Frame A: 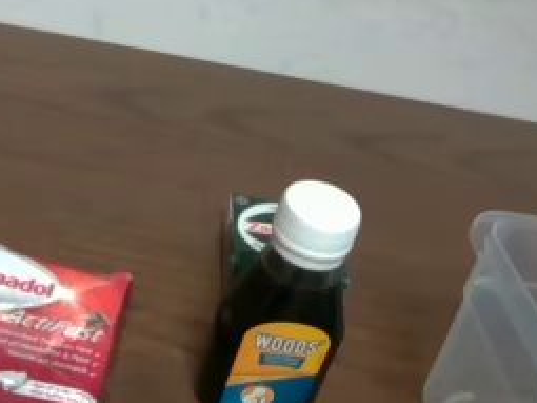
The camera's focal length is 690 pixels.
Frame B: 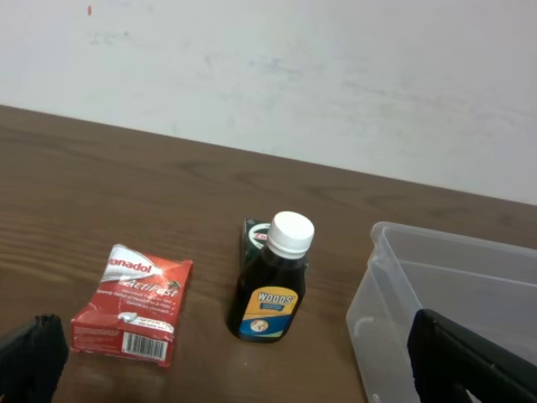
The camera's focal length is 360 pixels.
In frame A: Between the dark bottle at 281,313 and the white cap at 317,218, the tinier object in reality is the white cap.
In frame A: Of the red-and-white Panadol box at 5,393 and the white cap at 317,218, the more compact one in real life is the white cap.
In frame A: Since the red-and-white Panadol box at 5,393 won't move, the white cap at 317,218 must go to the left in the image to meet it.
